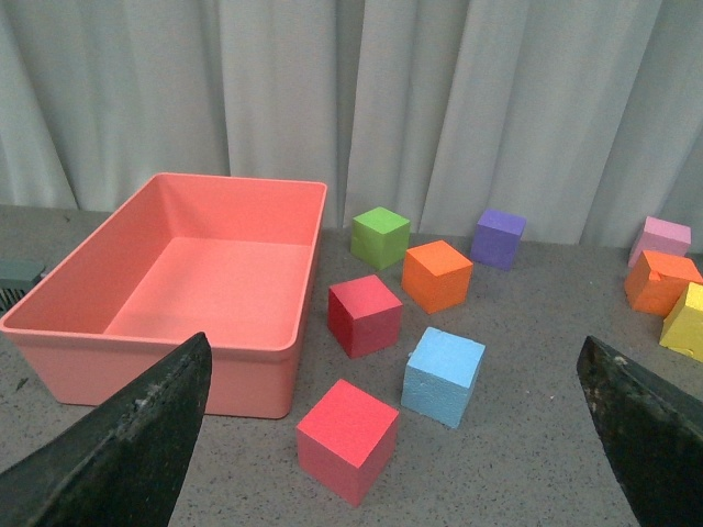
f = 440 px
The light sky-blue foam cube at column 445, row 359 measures 60 mm across.
